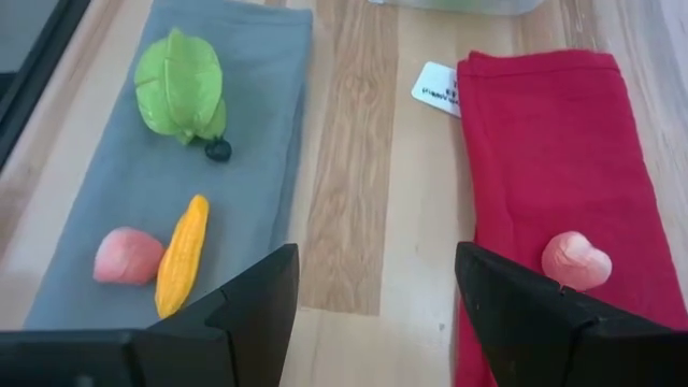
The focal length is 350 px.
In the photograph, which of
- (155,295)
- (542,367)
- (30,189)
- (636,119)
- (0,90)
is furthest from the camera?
(636,119)

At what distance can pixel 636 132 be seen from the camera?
230mm

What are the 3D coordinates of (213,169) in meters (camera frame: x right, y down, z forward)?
(-0.079, -0.016, 0.209)

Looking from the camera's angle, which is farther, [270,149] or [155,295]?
[270,149]

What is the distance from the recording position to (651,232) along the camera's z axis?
20.7 cm

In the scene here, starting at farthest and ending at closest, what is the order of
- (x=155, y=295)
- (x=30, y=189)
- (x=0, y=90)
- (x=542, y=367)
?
(x=0, y=90) > (x=30, y=189) > (x=155, y=295) > (x=542, y=367)

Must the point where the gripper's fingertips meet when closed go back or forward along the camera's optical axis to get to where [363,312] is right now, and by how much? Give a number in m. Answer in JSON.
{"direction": "forward", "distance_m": 0.080}

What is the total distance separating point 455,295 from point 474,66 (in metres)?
0.156

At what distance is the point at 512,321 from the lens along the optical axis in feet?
0.250

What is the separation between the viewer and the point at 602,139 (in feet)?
0.744

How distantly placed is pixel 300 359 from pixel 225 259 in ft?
0.216

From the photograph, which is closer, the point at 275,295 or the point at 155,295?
the point at 275,295

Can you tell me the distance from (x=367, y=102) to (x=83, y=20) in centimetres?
21.6

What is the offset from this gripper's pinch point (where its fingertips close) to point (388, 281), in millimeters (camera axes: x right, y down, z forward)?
(14, 30, 87)

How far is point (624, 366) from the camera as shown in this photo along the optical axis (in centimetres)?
4.9

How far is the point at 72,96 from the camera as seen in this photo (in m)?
0.227

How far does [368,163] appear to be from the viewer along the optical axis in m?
0.223

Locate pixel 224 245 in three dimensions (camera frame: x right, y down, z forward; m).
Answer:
(-0.067, 0.028, 0.192)

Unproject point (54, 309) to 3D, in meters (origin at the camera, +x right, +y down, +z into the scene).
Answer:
(-0.146, 0.057, 0.173)

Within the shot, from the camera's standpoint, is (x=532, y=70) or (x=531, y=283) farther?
(x=532, y=70)

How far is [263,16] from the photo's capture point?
0.241m

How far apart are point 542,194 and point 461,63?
104 mm

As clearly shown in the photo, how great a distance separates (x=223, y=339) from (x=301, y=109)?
194 mm

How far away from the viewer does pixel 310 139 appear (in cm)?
22.7

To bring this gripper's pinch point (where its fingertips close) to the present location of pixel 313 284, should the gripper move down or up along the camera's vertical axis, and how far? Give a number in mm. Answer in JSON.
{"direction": "down", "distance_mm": 31}

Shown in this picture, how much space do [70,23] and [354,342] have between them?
294 millimetres

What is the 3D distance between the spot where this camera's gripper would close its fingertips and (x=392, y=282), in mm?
94
